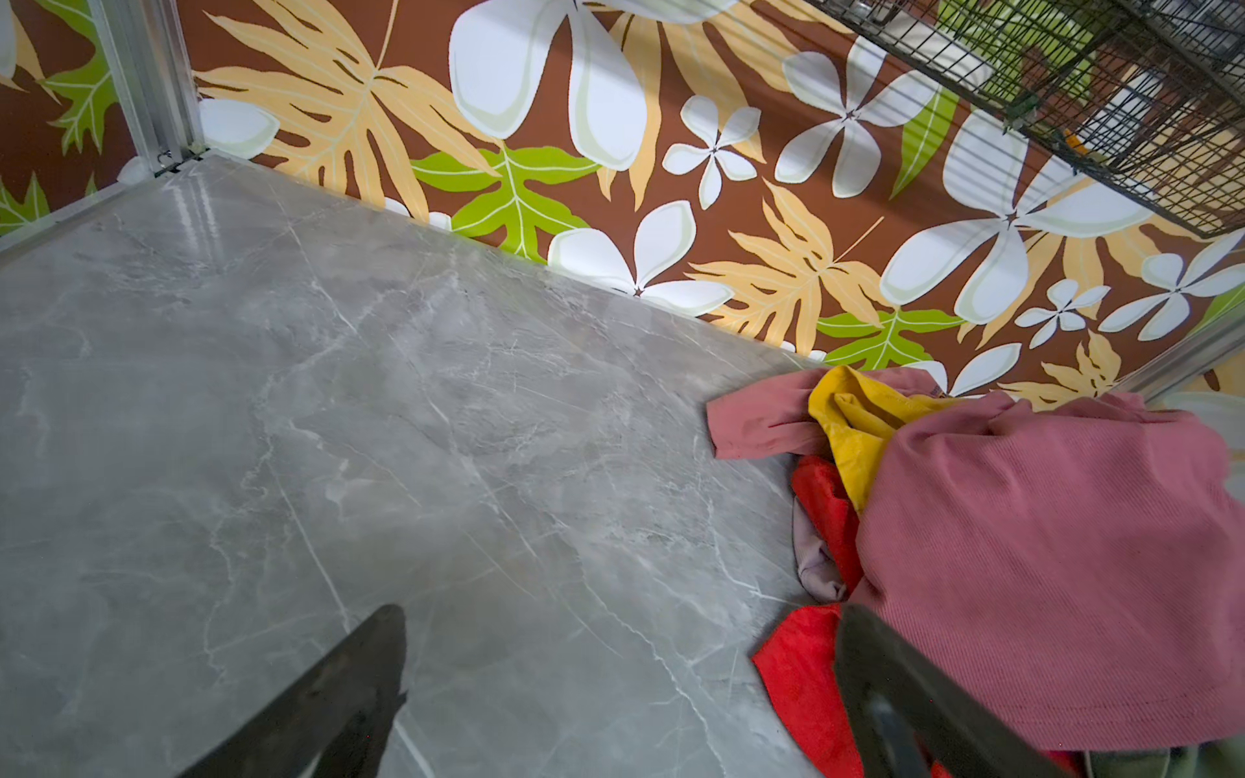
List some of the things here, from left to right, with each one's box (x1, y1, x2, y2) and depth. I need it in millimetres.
pink cloth: [707, 368, 940, 459]; 402 mm
red cloth: [753, 604, 1078, 778]; 268 mm
red cloth: [792, 456, 863, 594]; 353 mm
gray cloth: [792, 499, 846, 603]; 320 mm
yellow cloth: [809, 366, 960, 512]; 396 mm
pink cloth: [852, 393, 1245, 751]; 252 mm

